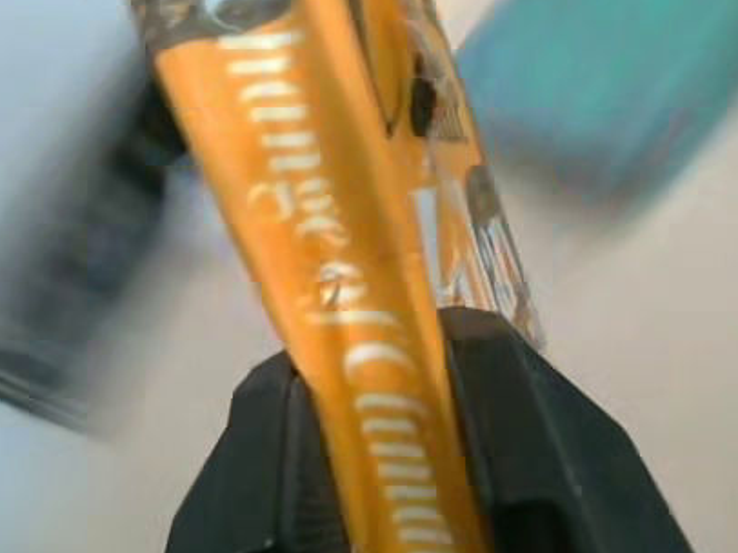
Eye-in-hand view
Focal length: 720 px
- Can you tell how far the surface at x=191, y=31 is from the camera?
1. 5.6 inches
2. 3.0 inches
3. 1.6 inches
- 2.
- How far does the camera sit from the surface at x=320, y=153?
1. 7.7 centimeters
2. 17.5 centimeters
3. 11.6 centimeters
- 1.
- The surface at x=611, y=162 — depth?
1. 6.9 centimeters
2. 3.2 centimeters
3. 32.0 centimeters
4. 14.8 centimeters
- 3.
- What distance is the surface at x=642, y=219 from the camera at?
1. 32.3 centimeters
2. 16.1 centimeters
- 1.
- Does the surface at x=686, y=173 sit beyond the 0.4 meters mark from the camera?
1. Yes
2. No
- 2.
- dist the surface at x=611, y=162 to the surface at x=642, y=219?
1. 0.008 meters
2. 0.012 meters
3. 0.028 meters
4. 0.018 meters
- 3.
